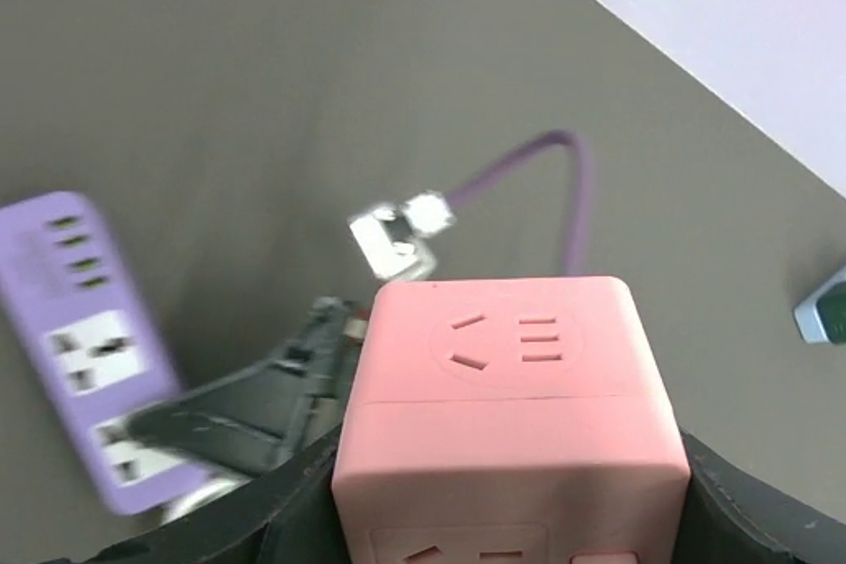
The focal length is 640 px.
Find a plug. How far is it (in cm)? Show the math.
Position in the image: (510, 474)
Edge pixels: (335, 472), (687, 465)
Size in the image = sqrt((687 - 335)^2 + (472 - 465)^2) = 352 px
Real size ≈ 5.7 cm
Depth = focal length * real size / size in the image = 640 * 5.7 / 352 = 10.4 cm
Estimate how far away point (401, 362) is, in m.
0.121
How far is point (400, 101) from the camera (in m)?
0.470
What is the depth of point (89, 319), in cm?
31.4
